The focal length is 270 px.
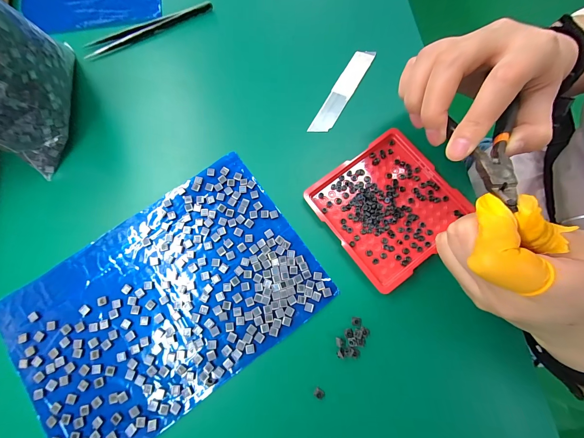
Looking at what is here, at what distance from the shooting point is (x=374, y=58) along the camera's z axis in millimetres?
253

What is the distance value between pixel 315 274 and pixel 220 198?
3.94 inches

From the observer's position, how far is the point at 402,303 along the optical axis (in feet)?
0.687

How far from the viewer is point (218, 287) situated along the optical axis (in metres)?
0.207

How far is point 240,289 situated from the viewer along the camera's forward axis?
20.6 centimetres

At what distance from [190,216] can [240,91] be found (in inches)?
17.44

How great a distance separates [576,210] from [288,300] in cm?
30.3

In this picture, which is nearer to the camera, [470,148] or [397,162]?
[470,148]

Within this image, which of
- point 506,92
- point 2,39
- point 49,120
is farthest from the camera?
point 49,120

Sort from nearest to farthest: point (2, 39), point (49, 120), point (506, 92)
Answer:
point (506, 92) < point (2, 39) < point (49, 120)

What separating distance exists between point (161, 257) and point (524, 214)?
235 millimetres

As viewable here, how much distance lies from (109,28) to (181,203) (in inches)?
8.13

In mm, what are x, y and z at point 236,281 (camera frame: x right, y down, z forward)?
(-43, 49, 207)

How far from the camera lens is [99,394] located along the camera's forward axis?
0.630 ft

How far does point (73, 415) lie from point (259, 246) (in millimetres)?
177

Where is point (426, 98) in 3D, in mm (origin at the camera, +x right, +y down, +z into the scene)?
(80, -72, 159)

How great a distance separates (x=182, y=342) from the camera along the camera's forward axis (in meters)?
0.199

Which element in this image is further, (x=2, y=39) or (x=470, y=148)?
(x=2, y=39)

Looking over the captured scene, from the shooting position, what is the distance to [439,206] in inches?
8.53

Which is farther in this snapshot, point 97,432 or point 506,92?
point 97,432

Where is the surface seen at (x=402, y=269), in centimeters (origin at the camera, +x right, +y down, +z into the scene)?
(8.5, 3.9, 20.4)

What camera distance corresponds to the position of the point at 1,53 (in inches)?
6.96

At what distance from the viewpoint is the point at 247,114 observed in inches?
24.68
